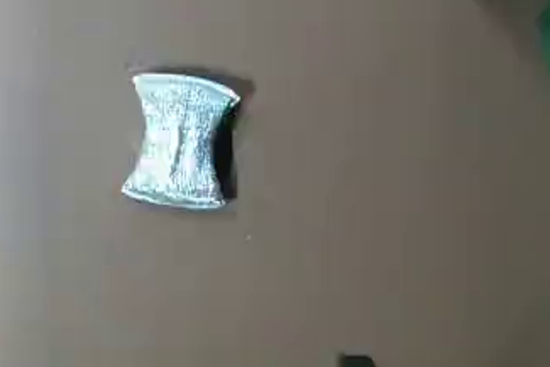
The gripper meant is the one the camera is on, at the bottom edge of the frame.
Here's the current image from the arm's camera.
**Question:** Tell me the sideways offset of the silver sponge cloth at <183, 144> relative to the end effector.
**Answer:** Best guess: 0.6 centimetres to the right.

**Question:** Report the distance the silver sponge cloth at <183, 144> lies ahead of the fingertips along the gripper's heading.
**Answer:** Something like 43.5 centimetres.

